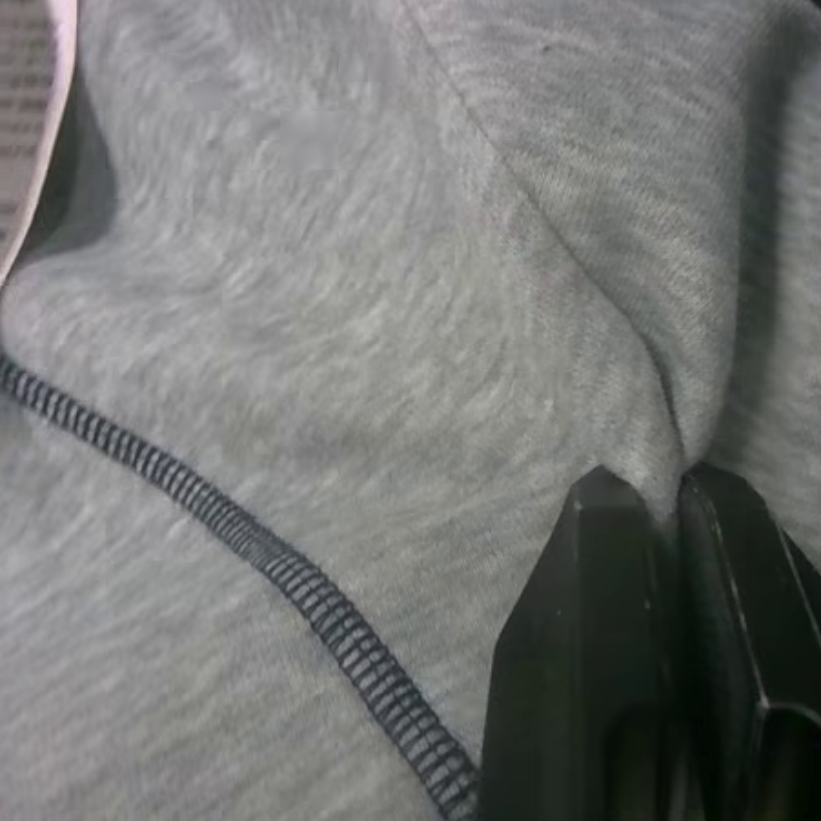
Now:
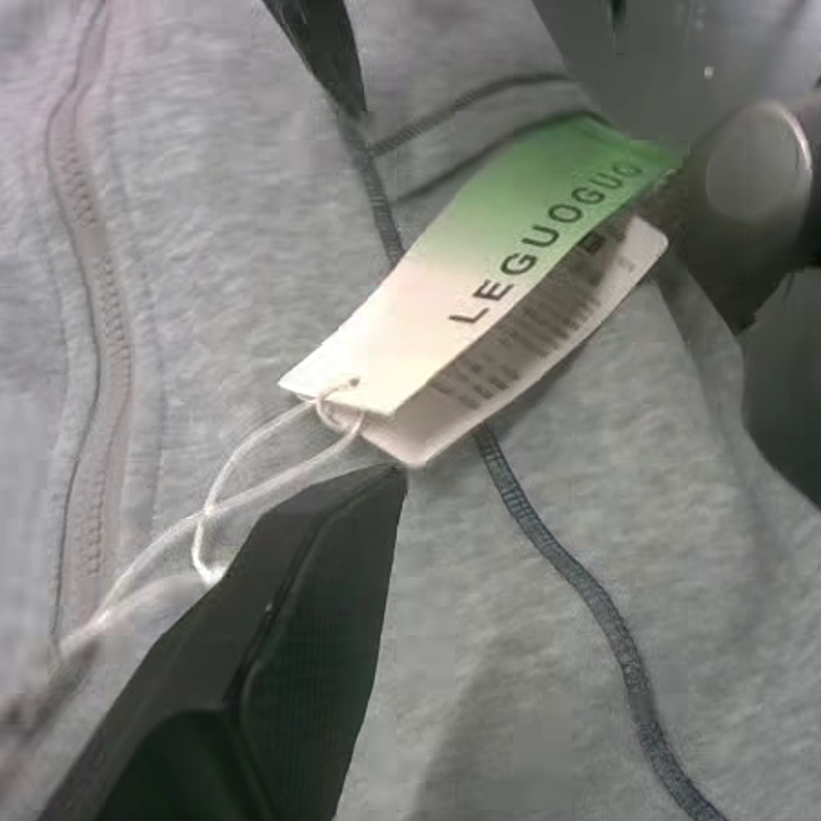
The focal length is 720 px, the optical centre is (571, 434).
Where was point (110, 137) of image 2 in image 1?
out of view
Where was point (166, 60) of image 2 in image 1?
out of view
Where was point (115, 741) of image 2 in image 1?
on the gripper
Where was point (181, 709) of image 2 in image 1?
on the gripper
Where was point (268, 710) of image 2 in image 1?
on the gripper
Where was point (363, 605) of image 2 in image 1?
on the gripper
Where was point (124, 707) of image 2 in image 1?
on the gripper
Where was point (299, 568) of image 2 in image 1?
on the gripper
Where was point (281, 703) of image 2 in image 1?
on the gripper
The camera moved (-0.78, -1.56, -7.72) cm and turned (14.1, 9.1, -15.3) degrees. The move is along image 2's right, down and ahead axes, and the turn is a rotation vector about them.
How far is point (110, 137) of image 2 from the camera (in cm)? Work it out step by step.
In image 1: out of view, so can't triangulate
Depth by eye ≈ 22.6 cm
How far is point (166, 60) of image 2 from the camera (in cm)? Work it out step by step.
In image 1: out of view, so can't triangulate
Depth by eye ≈ 24.0 cm
